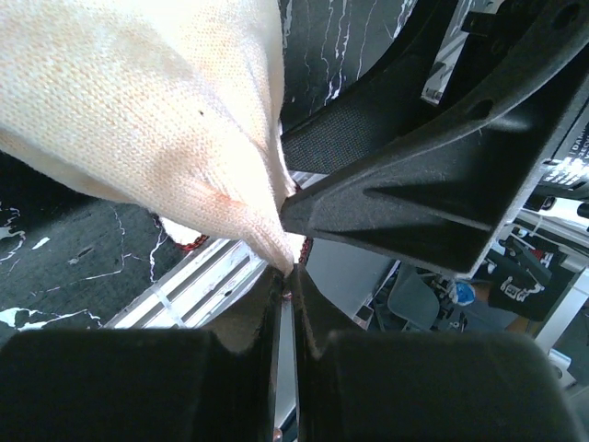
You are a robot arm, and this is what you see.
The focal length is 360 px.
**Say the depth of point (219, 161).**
roughly 0.106 m

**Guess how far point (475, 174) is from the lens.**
roughly 0.136 m

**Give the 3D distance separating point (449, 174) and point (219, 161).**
roughly 0.087 m

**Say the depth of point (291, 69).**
roughly 0.202 m

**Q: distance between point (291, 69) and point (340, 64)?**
roughly 0.057 m

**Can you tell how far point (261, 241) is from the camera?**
roughly 0.125 m

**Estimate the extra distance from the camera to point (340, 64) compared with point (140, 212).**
roughly 0.081 m

